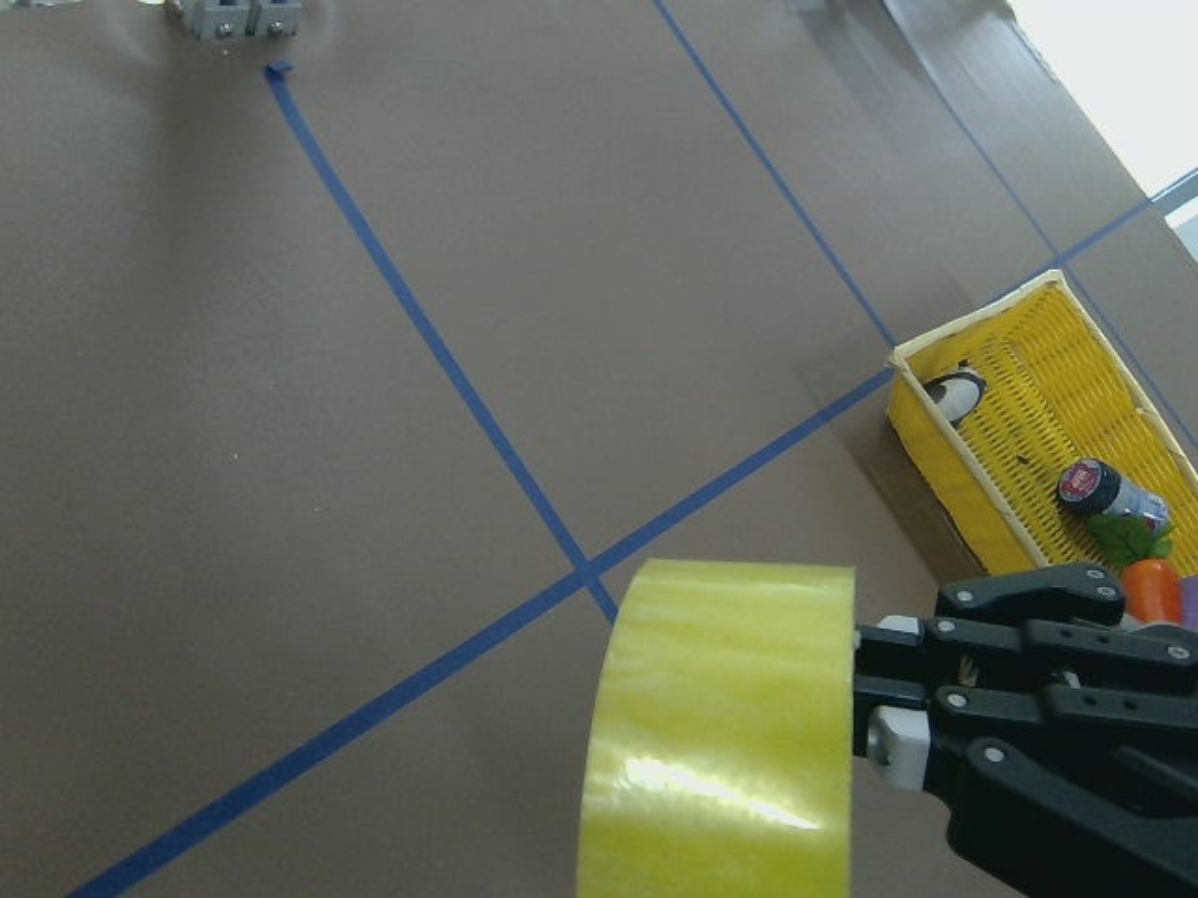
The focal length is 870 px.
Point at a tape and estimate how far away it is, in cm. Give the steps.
Position in the image: (721, 728)
Opposite edges: (592, 728), (850, 733)
Size in pixels = sqrt((850 - 592)^2 + (733 - 728)^2) = 258 px
Physical size ≈ 5.2 cm
Depth = focal length * physical size / size in pixels = 870 * 5.2 / 258 = 17.5 cm
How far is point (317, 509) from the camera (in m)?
0.415
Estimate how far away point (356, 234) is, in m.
0.496
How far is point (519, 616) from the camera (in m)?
0.446
